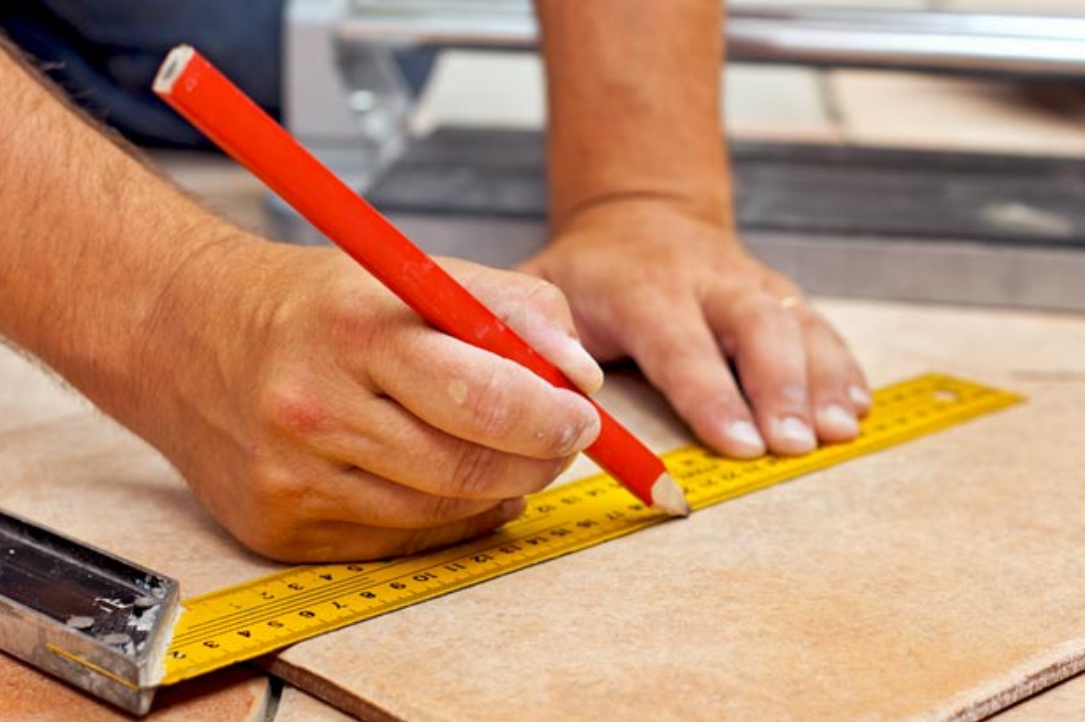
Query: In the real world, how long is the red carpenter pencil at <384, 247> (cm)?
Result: 17.3 cm
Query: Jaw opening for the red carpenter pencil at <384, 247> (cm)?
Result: 1.2 cm
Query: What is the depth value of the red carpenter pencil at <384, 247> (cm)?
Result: 68.2 cm
